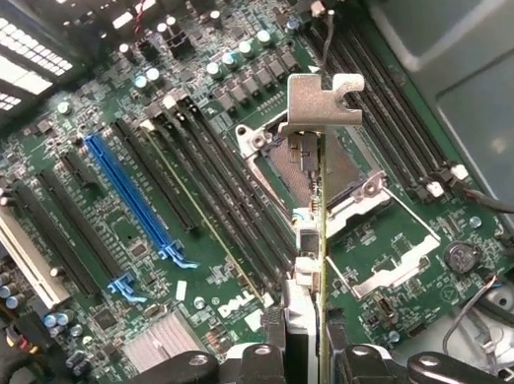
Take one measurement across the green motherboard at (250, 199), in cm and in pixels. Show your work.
Physical size: about 29.0 cm
Edge pixels: (68, 313), (417, 95)
Size in pixels = sqrt((417 - 68)^2 + (313 - 95)^2) = 411 px
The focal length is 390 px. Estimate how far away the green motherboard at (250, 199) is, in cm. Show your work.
Depth = focal length * physical size / size in pixels = 390 * 29.0 / 411 = 27.5 cm
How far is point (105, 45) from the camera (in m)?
0.264
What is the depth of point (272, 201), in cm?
27.1
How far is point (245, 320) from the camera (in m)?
0.274
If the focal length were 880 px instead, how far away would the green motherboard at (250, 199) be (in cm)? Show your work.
Depth = focal length * physical size / size in pixels = 880 * 29.0 / 411 = 62.1 cm
